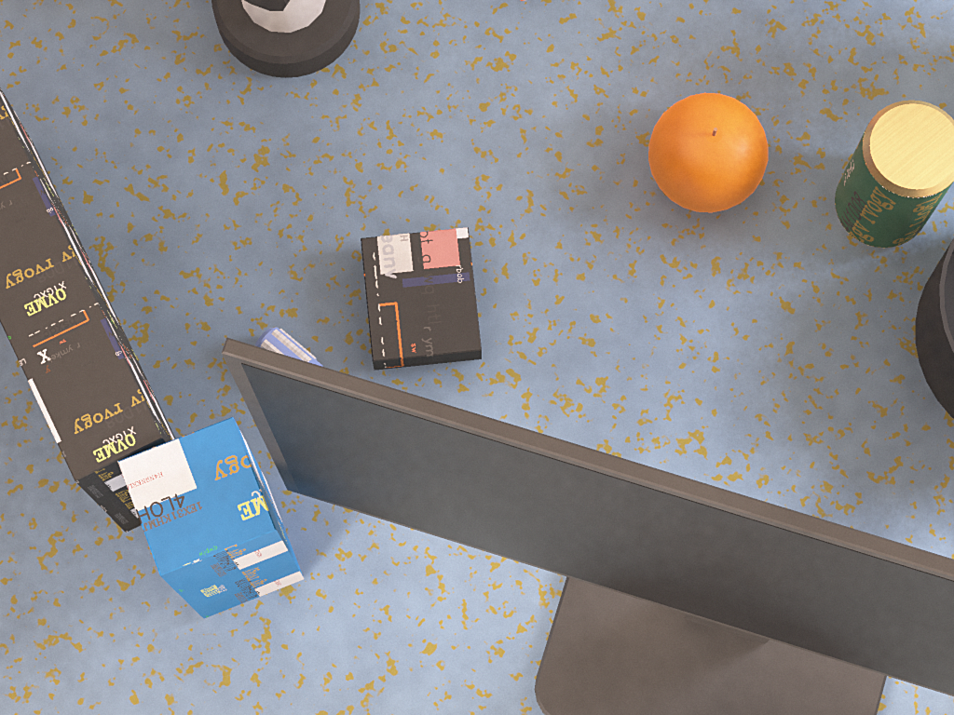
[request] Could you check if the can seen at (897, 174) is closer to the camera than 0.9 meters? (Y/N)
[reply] N
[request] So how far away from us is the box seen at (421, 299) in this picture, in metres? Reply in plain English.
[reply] Close to 1.48 meters.
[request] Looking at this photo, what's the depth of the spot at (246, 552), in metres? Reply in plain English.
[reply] Maybe 1.29 meters.
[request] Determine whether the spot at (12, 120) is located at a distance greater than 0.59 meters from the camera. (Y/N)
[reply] Y
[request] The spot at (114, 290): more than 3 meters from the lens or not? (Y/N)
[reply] N
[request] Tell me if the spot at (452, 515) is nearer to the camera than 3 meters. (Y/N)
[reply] Y
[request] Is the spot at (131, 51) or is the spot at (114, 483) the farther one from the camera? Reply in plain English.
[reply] The spot at (131, 51) is farther.
